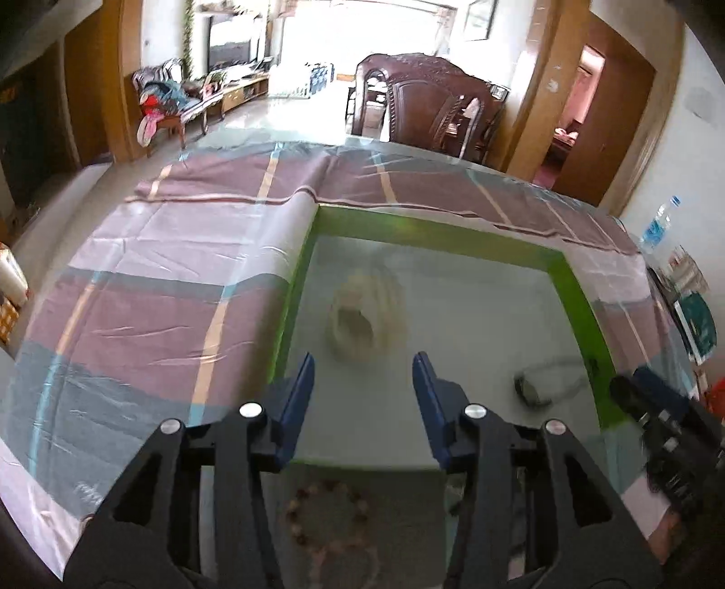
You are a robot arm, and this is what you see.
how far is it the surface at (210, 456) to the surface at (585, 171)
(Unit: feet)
11.3 ft or so.
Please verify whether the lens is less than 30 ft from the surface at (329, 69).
yes
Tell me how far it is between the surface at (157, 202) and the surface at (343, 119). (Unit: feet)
Around 10.7 ft.
